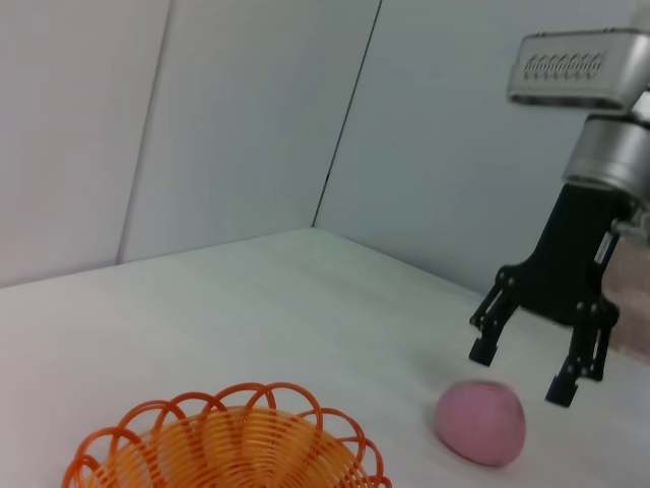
**Let me know the depth of the spot at pixel (61, 331). Roughly is fine. Tell me briefly.**
44 cm from the camera.

**What's the depth of the spot at pixel (179, 464) in this frame? Roughly is fine. Tell me briefly.**
Depth: 31 cm.

**The spot at pixel (318, 195) — depth? Roughly is fine. Tell me briefly.**
It's roughly 90 cm from the lens.

**How far off is the spot at pixel (599, 432) from whoever took this picture? Roughly is fine. Tell me briefly.**
Roughly 53 cm.

**I'm trying to tell which is farther from the camera, the spot at pixel (488, 228) or the spot at pixel (164, 39). Tell me briefly.**
The spot at pixel (488, 228) is farther.

**How far is the spot at pixel (334, 33) from where the picture was taken? Roughly is fine. Tell me briefly.**
It's roughly 77 cm from the lens.

**The spot at pixel (488, 228) from the spot at pixel (164, 39), distance? Roughly is fine. Tell me briefly.**
Around 49 cm.

**How far from the spot at pixel (179, 464) is the spot at pixel (61, 331)? Roughly is fine. Tell me briefly.**
Just about 18 cm.

